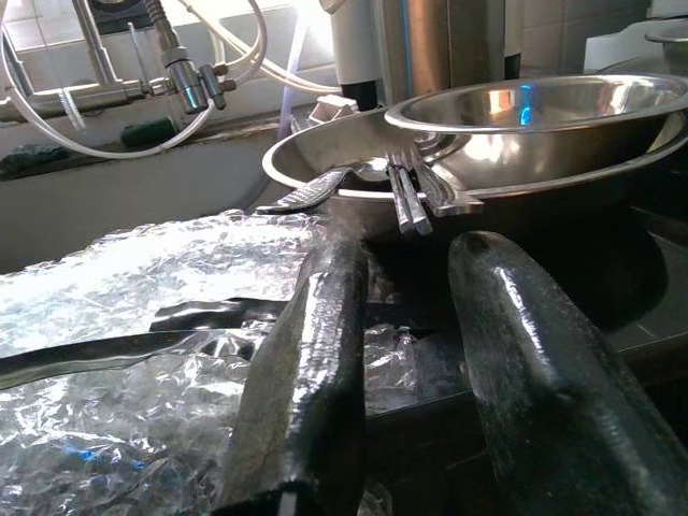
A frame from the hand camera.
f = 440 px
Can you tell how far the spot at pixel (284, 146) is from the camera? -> 23.5 cm
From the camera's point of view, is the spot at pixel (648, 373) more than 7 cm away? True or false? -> true
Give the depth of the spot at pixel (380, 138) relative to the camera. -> 27.5 cm
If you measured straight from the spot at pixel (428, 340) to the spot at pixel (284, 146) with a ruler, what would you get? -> 15.5 cm
